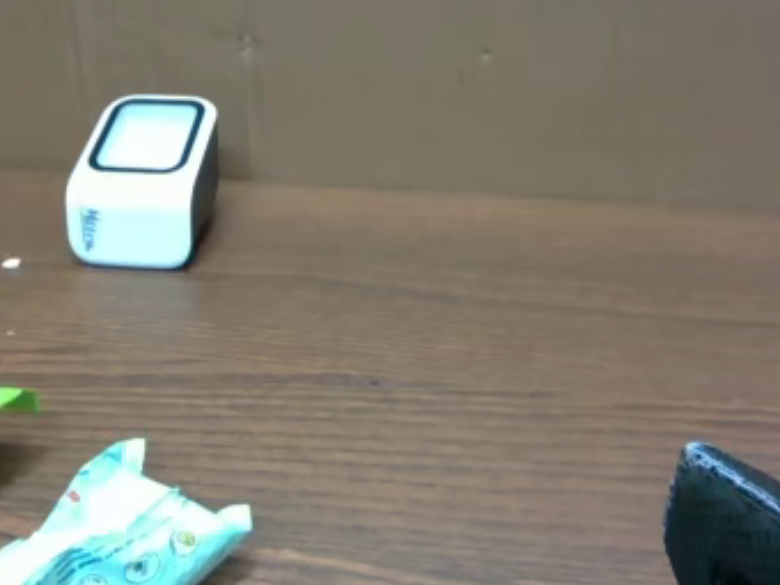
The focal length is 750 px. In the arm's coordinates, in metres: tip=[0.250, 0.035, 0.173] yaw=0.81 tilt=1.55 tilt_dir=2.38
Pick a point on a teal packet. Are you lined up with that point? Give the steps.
Teal packet: at (129, 544)
Where the gripper would land if it went straight down: below the picture
Error right in the picture ≈ -0.064 m
Error up in the picture ≈ 0.113 m
Picture right, in the arm's axes = (cos(yaw), sin(yaw)) = (cos(0.81), sin(0.81)) = (0.689, 0.724)
Picture up, in the arm's axes = (-sin(yaw), cos(yaw)) = (-0.724, 0.689)
Move = error right × picture right + error up × picture up = -0.064 × (0.689, 0.724) + 0.113 × (-0.724, 0.689) = (-0.126, 0.032) m
New position = tip + move = (0.250, 0.035) + (-0.126, 0.032) = (0.124, 0.067) m
Length of the move = √((-0.126)² + 0.032²) = 0.130 m
Lined up (within 0.02 m)? 0.130 ≥ 0.02, so no
